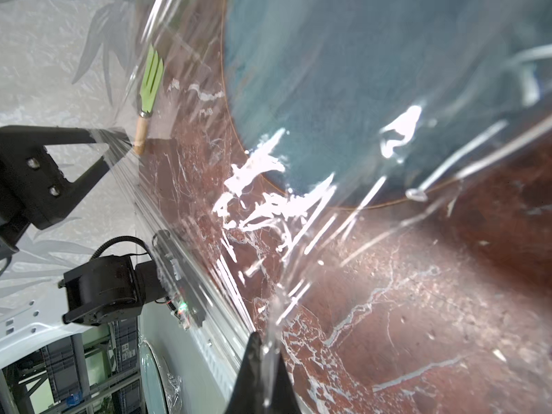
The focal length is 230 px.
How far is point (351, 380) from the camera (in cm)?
17.2
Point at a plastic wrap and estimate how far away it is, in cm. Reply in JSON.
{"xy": [334, 115], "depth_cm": 15.9}
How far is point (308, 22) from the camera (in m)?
0.166
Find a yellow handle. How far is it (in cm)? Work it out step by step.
Position in the image: (143, 121)
Opposite edges: (137, 154), (143, 117)
Size in the image = √((143 - 137)² + (154 - 117)²) = 37 px
True size ≈ 7.4 cm
Depth = focal length · true size / size in the image = 230 · 7.4 / 37 = 46.0 cm
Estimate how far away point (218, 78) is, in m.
0.261
